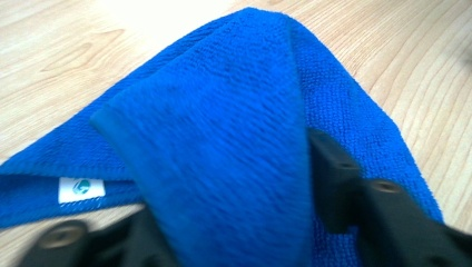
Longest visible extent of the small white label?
Approx. 2 centimeters
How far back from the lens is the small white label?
Approx. 10 centimeters
